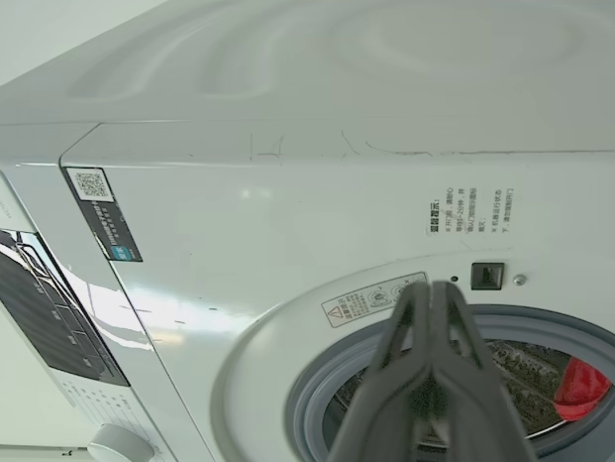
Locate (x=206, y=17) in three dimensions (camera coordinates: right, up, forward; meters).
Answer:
(-0.105, 0.230, 0.579)

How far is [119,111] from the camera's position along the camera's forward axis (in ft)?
1.156

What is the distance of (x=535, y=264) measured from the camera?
29.6 centimetres

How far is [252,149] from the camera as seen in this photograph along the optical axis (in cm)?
28.6

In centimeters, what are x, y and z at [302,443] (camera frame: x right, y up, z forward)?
(-0.6, -20.2, 46.4)

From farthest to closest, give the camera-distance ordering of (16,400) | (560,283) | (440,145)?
(16,400) → (560,283) → (440,145)

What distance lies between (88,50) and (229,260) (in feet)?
0.925

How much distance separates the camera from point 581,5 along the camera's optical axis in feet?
1.753

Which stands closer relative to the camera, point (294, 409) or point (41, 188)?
point (41, 188)

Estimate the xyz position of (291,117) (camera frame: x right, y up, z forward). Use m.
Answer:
(-0.008, 0.070, 0.315)

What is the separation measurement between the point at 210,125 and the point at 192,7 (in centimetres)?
38.9

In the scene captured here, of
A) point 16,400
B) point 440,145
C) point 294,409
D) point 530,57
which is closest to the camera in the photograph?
point 440,145

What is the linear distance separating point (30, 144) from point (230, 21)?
0.292m

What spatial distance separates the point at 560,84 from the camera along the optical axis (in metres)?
0.316

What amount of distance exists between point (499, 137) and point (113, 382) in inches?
14.19

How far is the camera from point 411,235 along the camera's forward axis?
283 mm

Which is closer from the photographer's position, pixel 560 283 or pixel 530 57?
pixel 560 283

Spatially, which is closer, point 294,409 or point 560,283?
point 560,283

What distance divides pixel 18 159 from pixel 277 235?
0.484ft

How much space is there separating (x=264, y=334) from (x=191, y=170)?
0.144 m

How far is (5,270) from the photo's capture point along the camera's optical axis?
0.381 metres

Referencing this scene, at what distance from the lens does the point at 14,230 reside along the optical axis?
350 millimetres

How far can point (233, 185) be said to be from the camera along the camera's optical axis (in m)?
0.289
